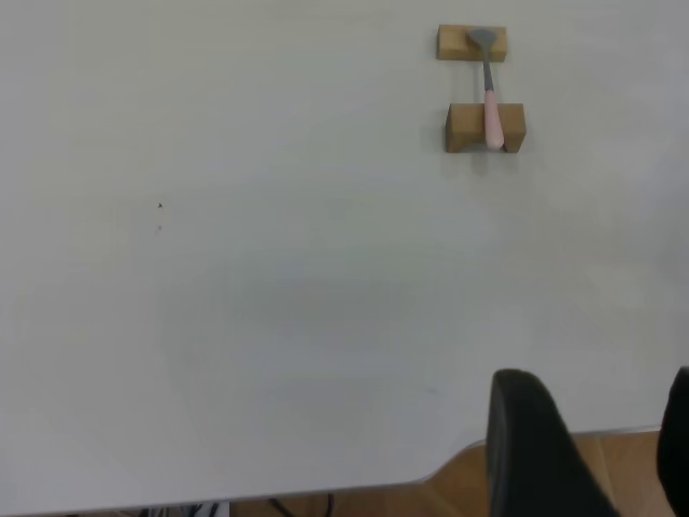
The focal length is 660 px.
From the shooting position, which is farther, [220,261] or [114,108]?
[114,108]

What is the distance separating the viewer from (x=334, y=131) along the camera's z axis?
574mm

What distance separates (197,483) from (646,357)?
13.02 inches

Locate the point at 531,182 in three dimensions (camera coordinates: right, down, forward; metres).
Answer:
(0.150, -0.070, 0.552)

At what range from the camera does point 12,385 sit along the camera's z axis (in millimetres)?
476

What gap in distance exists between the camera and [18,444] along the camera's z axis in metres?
0.46

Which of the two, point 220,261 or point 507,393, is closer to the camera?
point 507,393

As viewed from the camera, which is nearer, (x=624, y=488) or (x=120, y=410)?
(x=120, y=410)

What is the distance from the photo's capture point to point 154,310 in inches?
19.73

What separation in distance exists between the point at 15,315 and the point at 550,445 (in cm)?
49.2

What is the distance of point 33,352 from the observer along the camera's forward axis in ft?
1.59

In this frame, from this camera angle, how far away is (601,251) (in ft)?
1.72

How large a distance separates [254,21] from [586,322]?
40.6 centimetres

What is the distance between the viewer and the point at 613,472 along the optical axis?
4.666 ft

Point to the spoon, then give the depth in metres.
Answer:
(492, 113), 0.534 metres

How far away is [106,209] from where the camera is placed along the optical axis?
53.9 centimetres

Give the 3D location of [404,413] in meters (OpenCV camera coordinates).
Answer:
(0.037, 0.104, 0.467)

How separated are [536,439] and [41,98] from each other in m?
0.60
